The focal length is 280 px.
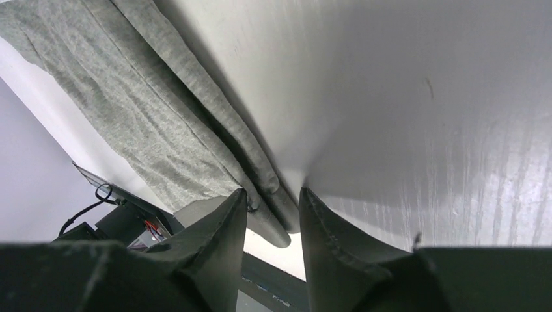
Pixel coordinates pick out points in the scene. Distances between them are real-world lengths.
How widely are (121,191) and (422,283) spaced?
0.526 meters

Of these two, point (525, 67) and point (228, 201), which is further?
point (228, 201)

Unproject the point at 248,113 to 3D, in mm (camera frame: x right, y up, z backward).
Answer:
(-11, 20, -137)

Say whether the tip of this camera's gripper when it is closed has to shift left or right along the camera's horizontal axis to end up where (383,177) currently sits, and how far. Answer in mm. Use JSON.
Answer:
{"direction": "right", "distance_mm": 46}

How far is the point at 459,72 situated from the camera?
0.073m

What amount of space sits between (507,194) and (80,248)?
11.0 cm

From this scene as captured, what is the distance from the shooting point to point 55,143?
2.107 ft

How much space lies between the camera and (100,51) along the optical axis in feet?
0.518

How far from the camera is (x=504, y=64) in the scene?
0.067 meters

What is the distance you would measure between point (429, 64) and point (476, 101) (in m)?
0.016

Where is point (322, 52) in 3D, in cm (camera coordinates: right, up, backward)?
(1.7, 3.4, -9.3)

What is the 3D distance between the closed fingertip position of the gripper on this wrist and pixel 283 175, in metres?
0.011

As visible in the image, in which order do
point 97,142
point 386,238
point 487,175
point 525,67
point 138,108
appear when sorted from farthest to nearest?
1. point 97,142
2. point 138,108
3. point 386,238
4. point 487,175
5. point 525,67

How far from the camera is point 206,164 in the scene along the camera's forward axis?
0.168 m

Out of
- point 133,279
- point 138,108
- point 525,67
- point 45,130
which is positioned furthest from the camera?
point 45,130

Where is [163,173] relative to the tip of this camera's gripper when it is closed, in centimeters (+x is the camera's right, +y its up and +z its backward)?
(-7.8, 0.5, -5.6)

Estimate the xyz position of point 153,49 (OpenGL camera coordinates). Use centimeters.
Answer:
(-5.6, 5.0, -13.3)

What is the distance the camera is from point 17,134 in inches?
23.45

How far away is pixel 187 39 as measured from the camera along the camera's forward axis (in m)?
0.129

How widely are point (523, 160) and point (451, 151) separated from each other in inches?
0.69

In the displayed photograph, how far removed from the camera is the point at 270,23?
0.099 meters

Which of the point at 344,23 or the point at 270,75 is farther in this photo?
the point at 270,75

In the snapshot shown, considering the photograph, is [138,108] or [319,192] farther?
[138,108]

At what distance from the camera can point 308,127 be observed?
4.72 inches

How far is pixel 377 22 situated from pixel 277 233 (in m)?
0.135

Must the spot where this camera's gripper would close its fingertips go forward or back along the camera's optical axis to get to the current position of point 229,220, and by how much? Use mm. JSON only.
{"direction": "back", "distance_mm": 51}

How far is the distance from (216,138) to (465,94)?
0.361ft
